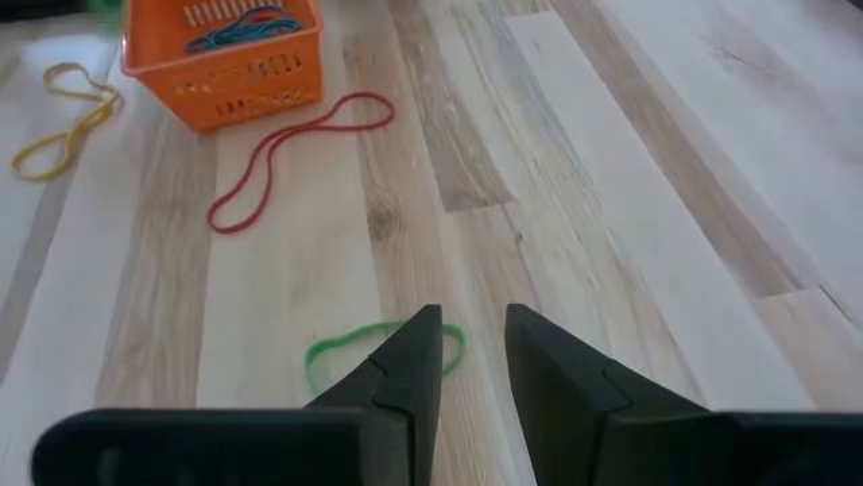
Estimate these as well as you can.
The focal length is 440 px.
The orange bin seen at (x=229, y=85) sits 24.4 centimeters from the gripper's fingertips.
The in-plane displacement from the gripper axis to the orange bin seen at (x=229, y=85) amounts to 13.9 centimeters to the left and 5.4 centimeters up.
